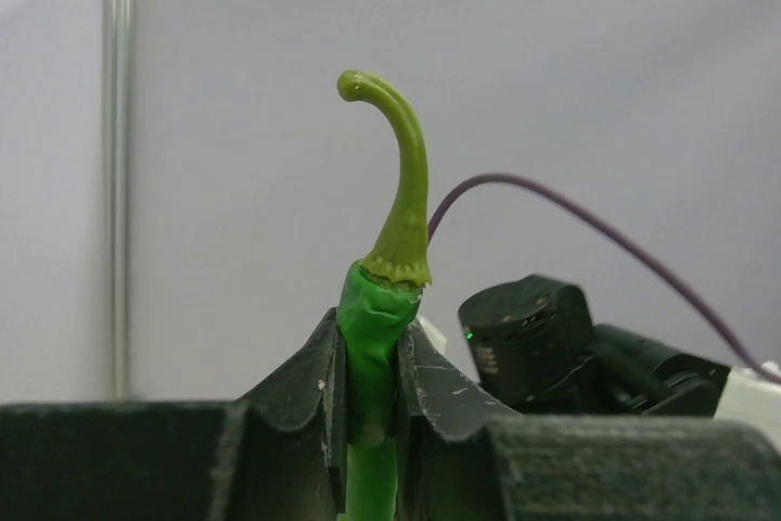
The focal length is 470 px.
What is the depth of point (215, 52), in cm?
73.1
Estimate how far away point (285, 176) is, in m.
0.73
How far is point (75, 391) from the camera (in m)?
0.74
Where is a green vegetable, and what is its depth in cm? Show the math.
Location: (387, 279)
Edge pixels: (341, 295), (420, 295)
Size in pixels = 420 - 341 = 79 px
True size ≈ 1.9 cm
Depth = focal length * true size / size in pixels = 470 * 1.9 / 79 = 11.3 cm
